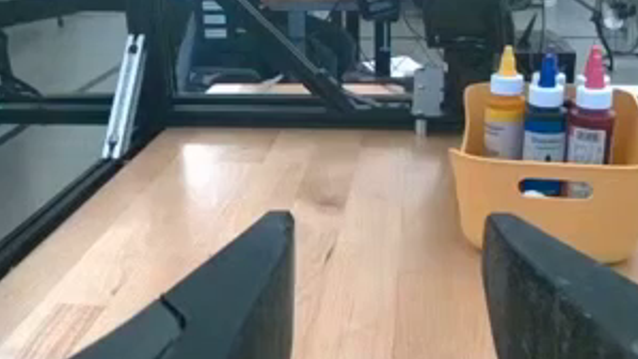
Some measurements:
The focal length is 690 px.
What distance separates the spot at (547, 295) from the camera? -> approximately 8.1 centimetres
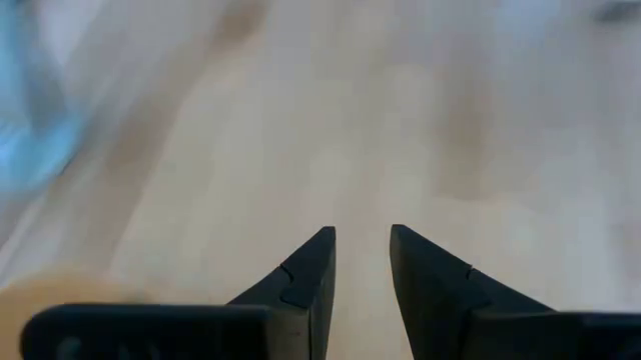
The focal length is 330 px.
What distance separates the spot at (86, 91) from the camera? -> approximately 31.2 centimetres
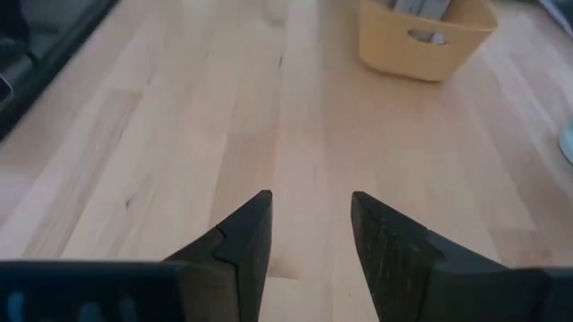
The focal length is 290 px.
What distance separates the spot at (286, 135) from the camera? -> approximately 28.2 centimetres
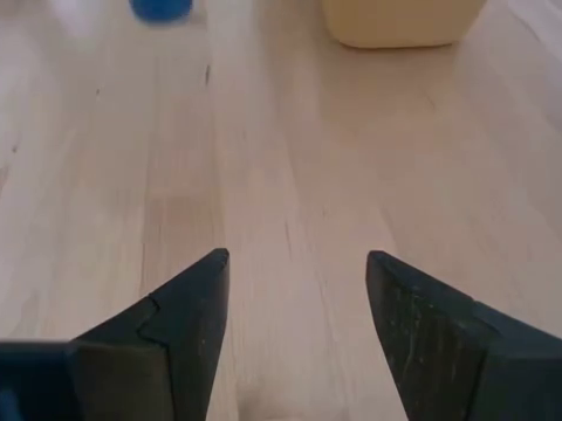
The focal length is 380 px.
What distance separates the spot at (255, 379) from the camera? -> approximately 17.0 centimetres
